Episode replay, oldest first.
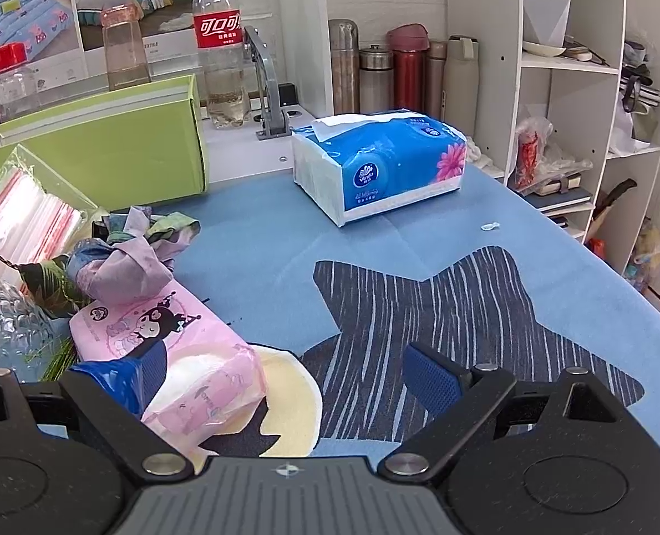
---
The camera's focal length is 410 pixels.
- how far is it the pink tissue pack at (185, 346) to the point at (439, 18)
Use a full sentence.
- The Euclidean distance from the pink tissue pack at (185, 346) to the point at (439, 18) measures 0.741 m.
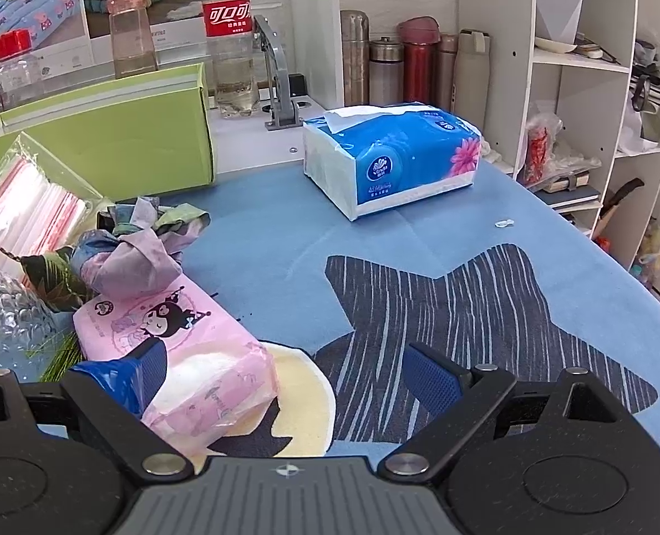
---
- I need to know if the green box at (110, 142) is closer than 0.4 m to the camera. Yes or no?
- Yes
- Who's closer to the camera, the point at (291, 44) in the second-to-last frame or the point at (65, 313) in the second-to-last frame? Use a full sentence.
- The nearer to the camera, of the point at (291, 44) in the second-to-last frame and the point at (65, 313) in the second-to-last frame, is the point at (65, 313) in the second-to-last frame.
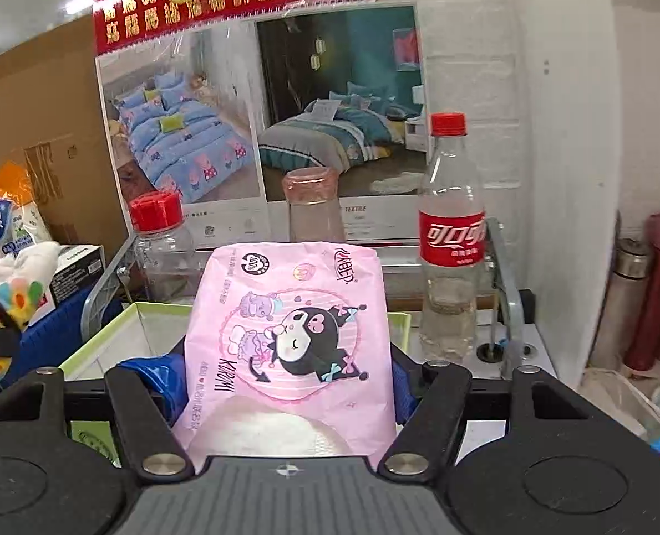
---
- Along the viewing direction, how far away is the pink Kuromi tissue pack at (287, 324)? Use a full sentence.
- From the lens, the pink Kuromi tissue pack at (287, 324) is about 0.119 m away.
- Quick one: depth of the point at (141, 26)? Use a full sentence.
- The distance from the camera to the point at (141, 26) comes out to 0.410 m.
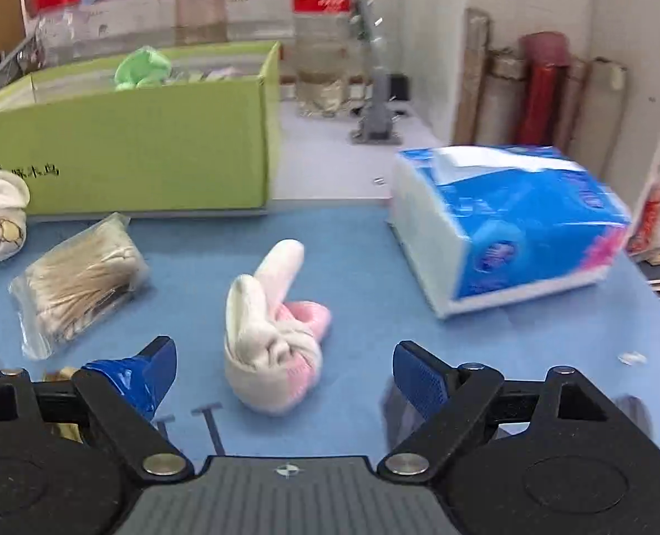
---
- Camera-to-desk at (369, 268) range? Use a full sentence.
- The distance from the camera to the desk at (369, 268) is 0.250 m.
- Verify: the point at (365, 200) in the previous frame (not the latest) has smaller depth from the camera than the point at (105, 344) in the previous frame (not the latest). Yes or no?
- No
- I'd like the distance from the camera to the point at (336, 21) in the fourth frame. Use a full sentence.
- Relative to the camera, the point at (336, 21) in the fourth frame sits at a depth of 0.349 m.
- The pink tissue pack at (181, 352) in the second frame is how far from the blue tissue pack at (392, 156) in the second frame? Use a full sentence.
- The pink tissue pack at (181, 352) in the second frame lies at a distance from the blue tissue pack at (392, 156) in the second frame of about 0.207 m.
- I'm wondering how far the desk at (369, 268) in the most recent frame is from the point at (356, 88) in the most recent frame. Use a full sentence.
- As the crow flies, the point at (356, 88) in the most recent frame to the desk at (369, 268) in the most recent frame is 0.306 m.
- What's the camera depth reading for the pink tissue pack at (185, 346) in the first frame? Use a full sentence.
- From where the picture was taken, the pink tissue pack at (185, 346) in the first frame is about 0.191 m away.
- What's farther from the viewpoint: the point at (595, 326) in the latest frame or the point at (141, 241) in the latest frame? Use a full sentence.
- Between the point at (595, 326) in the latest frame and the point at (141, 241) in the latest frame, the one lying at greater depth is the point at (141, 241) in the latest frame.
